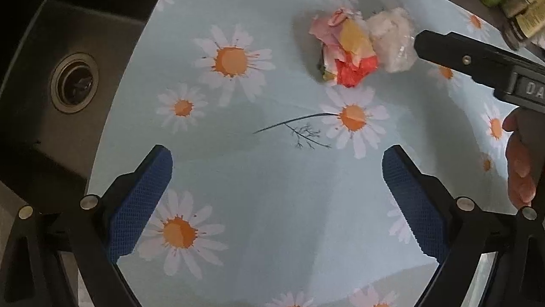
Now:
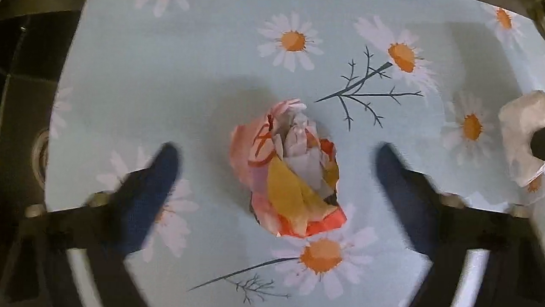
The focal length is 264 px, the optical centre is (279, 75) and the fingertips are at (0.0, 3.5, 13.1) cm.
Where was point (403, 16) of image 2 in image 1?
out of view
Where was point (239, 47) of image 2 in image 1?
out of view
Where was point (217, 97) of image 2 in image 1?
[295, 9]
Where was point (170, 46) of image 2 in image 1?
out of view
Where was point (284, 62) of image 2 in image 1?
[335, 1]
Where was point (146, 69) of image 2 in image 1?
out of view
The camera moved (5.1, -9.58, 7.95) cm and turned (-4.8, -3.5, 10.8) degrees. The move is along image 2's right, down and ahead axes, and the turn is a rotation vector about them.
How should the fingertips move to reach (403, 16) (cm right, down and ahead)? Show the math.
Same point in image 1: out of view, so can't triangulate
Depth ≈ 17.6 cm
Right of the camera ≈ 9.1 cm
Down from the camera ≈ -4.3 cm
Offset = (right, down, depth) − fingertips = (9.1, -4.3, 17.6) − (0.0, 3.5, 13.1) = (9.1, -7.8, 4.5) cm
Would the fingertips close on that exact spot? no
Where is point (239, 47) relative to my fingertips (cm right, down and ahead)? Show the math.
Same point in image 1: out of view, so can't triangulate
Depth ≈ 16.0 cm
Right of the camera = (x − centre x) × depth / focal length = (239 − 279) × 16.0 / 264 = -2.4 cm
Down from the camera = (y − centre y) × depth / focal length = (47 − 75) × 16.0 / 264 = -1.7 cm
Offset = (right, down, depth) − fingertips = (-2.4, -1.7, 16.0) − (0.0, 3.5, 13.1) = (-2.4, -5.2, 2.9) cm
Would the fingertips close on that exact spot? no
